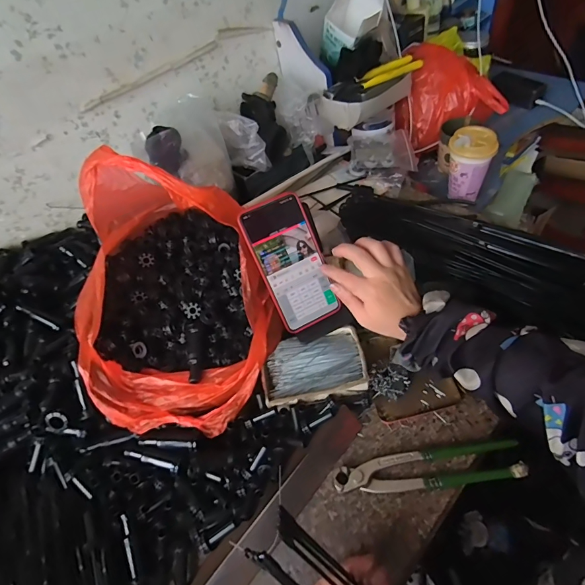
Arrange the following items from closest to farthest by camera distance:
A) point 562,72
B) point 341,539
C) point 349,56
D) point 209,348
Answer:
1. point 341,539
2. point 209,348
3. point 349,56
4. point 562,72

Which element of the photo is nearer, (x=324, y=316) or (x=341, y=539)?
(x=341, y=539)

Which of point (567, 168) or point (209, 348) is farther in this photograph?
point (567, 168)

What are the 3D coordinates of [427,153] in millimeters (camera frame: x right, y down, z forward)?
(314, -320, 810)

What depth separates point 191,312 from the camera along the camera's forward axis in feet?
1.52

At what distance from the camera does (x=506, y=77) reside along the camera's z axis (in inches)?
35.81

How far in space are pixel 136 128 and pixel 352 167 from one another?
15.34 inches

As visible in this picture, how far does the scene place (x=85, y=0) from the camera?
50.8cm

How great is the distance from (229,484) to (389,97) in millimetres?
722

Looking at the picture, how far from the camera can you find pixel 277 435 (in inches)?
17.67

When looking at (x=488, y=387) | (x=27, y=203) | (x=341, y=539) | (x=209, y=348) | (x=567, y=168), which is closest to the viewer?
(x=488, y=387)

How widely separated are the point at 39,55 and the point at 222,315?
1.402ft

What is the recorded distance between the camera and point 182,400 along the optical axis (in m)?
0.43

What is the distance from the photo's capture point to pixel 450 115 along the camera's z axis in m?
0.72

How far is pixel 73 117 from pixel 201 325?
1.276ft

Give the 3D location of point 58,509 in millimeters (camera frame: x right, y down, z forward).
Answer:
(-238, 222, 428)

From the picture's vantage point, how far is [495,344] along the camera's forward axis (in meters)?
0.34

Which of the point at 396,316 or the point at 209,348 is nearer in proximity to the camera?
the point at 396,316

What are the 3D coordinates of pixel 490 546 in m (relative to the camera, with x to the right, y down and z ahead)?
(0.257, 0.325, 0.478)

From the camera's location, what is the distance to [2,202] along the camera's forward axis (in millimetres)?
578

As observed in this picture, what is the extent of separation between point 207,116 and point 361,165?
0.29m

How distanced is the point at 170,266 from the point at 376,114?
0.52 m

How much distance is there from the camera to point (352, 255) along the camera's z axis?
41.0 centimetres
